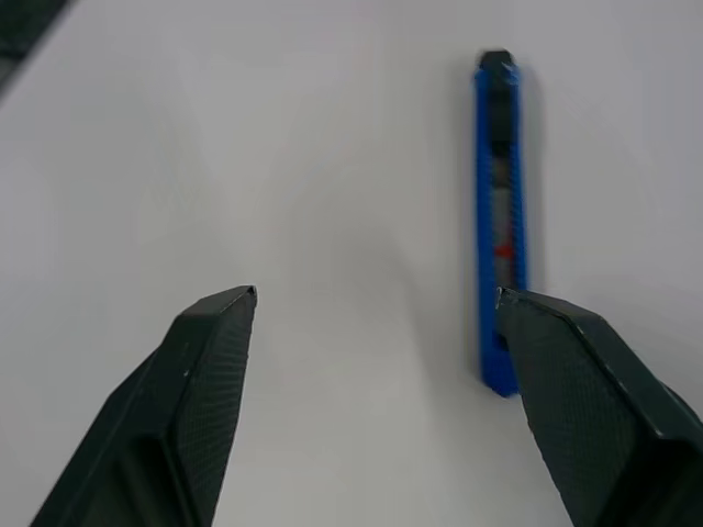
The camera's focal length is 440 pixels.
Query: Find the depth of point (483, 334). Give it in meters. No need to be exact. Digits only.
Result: 0.13
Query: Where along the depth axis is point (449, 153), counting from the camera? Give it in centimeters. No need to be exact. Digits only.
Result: 15
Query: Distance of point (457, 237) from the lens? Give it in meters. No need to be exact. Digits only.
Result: 0.14
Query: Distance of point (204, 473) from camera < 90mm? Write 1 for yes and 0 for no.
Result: 1
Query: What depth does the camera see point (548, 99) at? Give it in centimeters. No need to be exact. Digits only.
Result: 15
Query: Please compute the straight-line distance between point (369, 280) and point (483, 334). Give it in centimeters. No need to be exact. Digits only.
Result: 4
